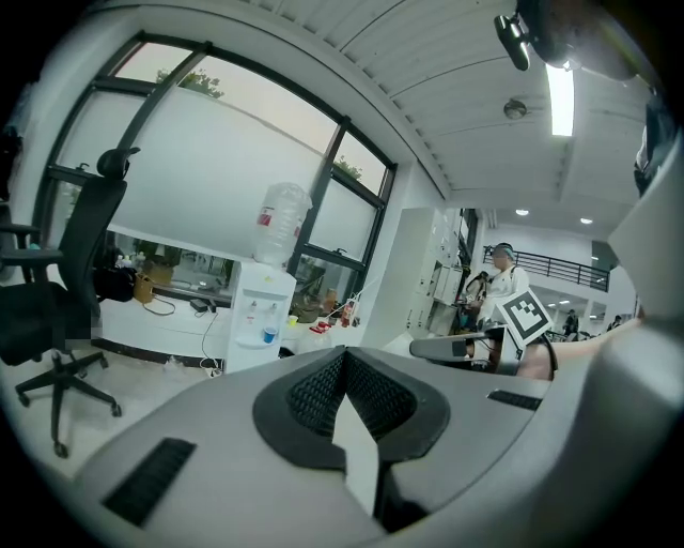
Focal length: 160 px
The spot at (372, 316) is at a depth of 1.797 meters.
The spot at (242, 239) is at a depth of 1.203 meters.
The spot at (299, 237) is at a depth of 1.421 meters.
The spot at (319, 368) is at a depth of 0.079 meters.
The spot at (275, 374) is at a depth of 0.072 meters.
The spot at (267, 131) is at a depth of 1.084 meters.
